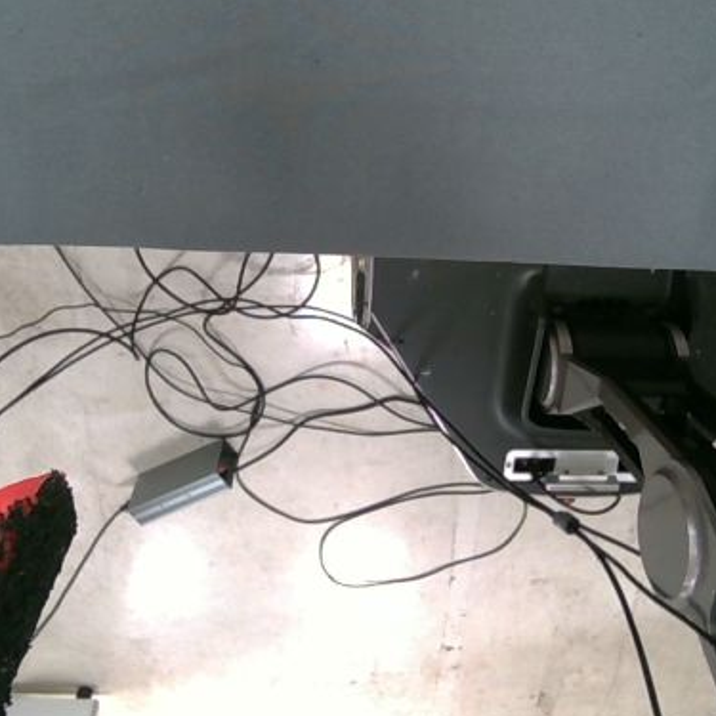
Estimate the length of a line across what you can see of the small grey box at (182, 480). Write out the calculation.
True span ≈ 21.8 cm
Edge pixels: (128, 504), (235, 458)
Apparent span = √((235 − 128)² + (504 − 458)²) = 116 px
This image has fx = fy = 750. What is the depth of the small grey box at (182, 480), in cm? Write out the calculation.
Depth = focal length × true span ÷ apparent span = 750 × 21.8 ÷ 116 = 140.9 cm
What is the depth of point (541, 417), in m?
1.011
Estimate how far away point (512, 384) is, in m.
0.990
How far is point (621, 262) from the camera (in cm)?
26.0
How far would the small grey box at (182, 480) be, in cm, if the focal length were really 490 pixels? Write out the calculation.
Depth = focal length × true span ÷ apparent span = 490 × 21.8 ÷ 116 = 92.1 cm
